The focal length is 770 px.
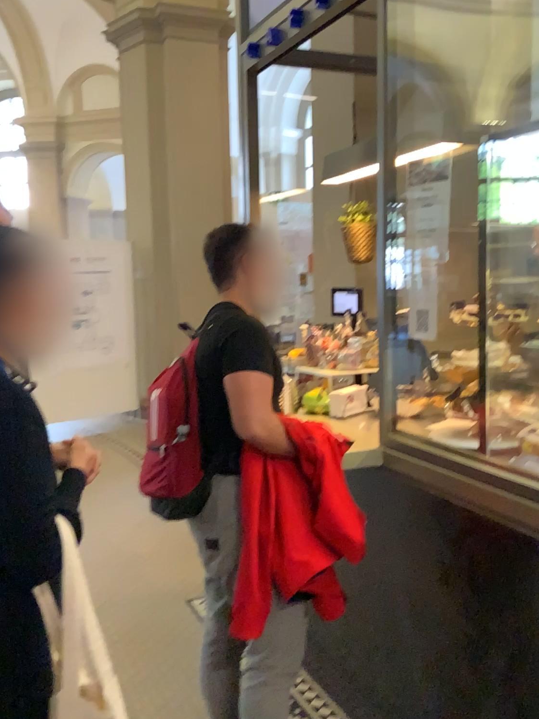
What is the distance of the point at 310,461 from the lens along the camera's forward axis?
2.07m

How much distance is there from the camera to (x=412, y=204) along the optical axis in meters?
2.23

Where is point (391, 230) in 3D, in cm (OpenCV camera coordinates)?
(37, -39, 231)

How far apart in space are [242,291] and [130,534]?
8.23 feet

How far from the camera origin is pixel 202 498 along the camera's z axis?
2164 mm

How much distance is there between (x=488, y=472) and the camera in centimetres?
190

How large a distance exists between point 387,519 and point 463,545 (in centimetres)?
39

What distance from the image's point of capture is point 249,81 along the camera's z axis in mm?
3266

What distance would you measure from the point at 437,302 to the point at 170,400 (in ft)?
2.73

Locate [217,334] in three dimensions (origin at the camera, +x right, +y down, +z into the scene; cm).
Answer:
(-14, -7, 208)

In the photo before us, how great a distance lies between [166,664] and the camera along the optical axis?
3075mm

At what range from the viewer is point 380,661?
8.04ft

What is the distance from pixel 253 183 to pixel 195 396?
1480mm

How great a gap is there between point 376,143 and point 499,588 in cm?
131

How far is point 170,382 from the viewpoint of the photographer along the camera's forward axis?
2.16m

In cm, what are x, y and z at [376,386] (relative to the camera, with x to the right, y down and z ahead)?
(35, 9, 254)

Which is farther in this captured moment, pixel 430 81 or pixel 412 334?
pixel 430 81

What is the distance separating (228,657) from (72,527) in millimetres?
1104

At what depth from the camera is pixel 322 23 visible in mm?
2682
